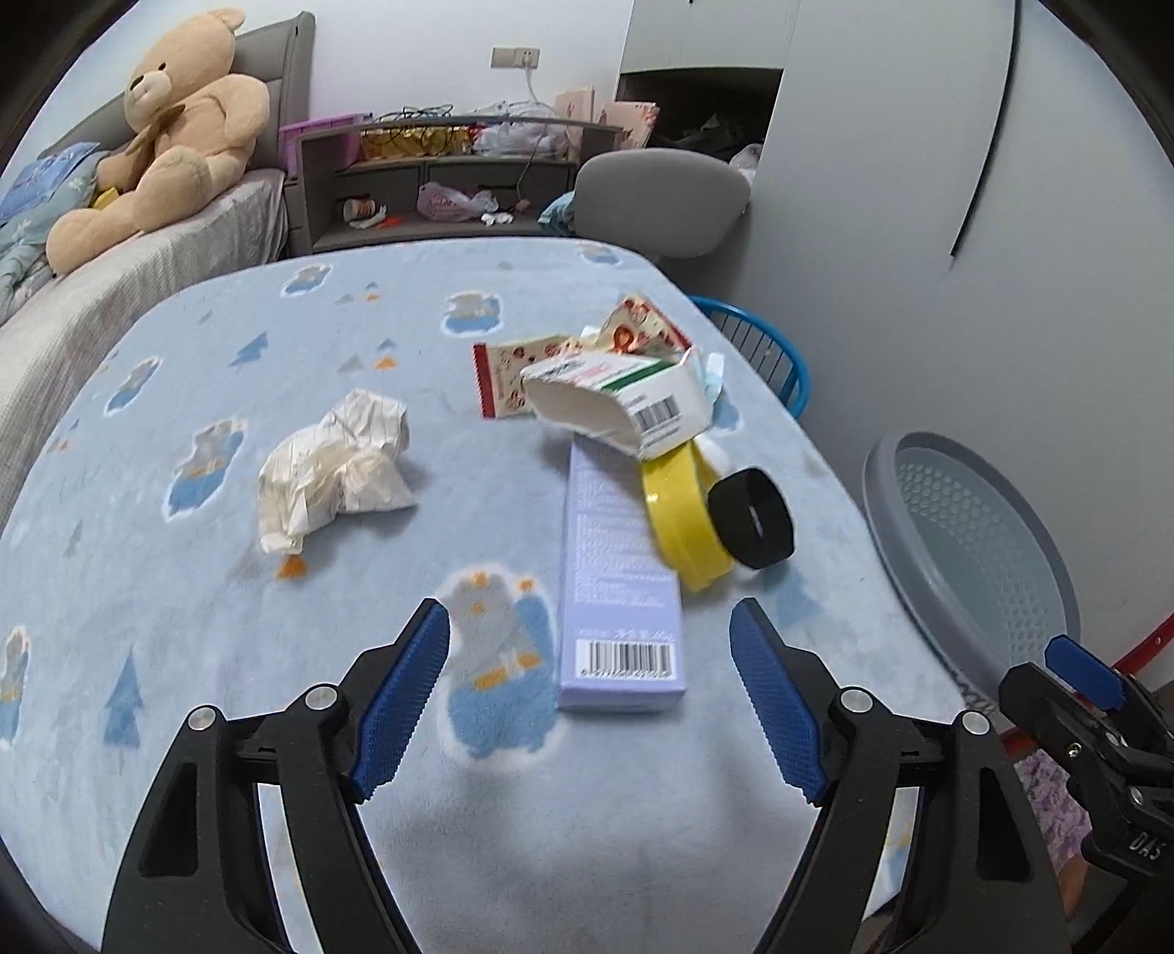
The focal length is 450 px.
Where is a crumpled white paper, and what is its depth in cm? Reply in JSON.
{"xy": [338, 470], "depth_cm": 18.2}
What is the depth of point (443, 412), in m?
0.262
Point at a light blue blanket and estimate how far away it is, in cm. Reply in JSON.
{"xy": [221, 588], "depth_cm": 16.0}
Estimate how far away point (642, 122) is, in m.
1.067
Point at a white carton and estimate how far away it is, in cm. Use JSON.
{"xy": [624, 401], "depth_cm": 16.1}
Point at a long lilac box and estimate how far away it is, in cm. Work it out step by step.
Position in the image: (621, 588)
Edges: (562, 574), (676, 576)
Apparent span = √((676 - 562)² + (576 - 574)²) = 114 px
Real span ≈ 4.4 cm
Depth = focal length · real span / apparent span = 450 · 4.4 / 114 = 17.4 cm
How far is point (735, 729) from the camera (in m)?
0.162
